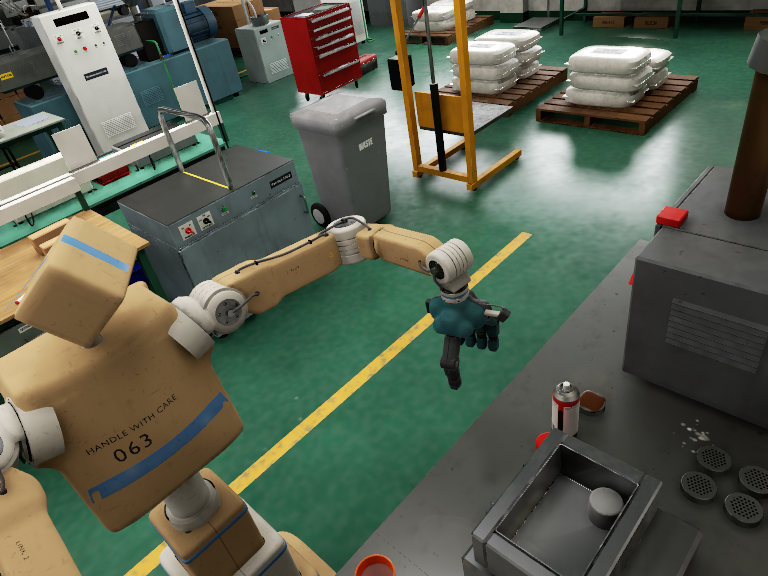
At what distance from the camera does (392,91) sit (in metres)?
6.65

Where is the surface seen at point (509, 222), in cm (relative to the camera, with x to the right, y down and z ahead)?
(86.5, -45.2, 383.9)

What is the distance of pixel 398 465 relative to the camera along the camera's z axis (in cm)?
239.5

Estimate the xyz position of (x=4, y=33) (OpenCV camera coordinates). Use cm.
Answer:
(-606.1, -406.4, 889.2)

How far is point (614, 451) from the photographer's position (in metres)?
1.37

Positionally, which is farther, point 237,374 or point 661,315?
point 237,374

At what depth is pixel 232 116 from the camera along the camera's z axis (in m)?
6.88

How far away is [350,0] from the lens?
8406 millimetres

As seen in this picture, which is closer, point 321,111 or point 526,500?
point 526,500

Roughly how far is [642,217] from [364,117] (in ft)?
6.29

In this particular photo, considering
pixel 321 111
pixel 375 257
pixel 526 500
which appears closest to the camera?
pixel 526 500

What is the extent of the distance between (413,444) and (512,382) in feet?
3.25

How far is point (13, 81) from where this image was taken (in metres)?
5.81

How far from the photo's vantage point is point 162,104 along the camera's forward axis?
6869mm

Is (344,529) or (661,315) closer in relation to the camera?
(661,315)

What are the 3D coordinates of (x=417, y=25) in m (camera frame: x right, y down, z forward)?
(0.500, -3.919, 8.313)

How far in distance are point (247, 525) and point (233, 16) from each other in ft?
31.40

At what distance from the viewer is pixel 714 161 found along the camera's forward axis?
13.307ft

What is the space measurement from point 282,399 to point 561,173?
2790mm

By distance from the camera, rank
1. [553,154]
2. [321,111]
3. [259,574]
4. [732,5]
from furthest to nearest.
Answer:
[732,5], [553,154], [321,111], [259,574]

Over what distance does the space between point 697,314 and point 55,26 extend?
6485 millimetres

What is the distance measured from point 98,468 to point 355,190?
2.96 metres

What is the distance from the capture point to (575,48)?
6842 millimetres
